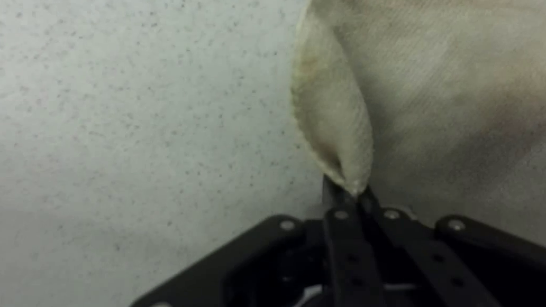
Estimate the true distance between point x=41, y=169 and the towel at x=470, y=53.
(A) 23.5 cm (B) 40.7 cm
(A) 23.5 cm
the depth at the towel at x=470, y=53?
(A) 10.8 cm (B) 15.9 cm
(B) 15.9 cm
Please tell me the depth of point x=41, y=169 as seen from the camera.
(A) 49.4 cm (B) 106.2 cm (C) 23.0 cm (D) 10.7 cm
(C) 23.0 cm
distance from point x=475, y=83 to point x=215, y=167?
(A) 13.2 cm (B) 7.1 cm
(A) 13.2 cm
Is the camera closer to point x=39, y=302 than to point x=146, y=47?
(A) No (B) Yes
(A) No
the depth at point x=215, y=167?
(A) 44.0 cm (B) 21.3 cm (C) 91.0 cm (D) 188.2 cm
(B) 21.3 cm
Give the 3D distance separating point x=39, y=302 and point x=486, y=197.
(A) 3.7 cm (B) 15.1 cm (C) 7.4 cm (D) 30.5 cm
(D) 30.5 cm
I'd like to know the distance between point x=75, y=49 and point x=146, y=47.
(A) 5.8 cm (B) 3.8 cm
(B) 3.8 cm
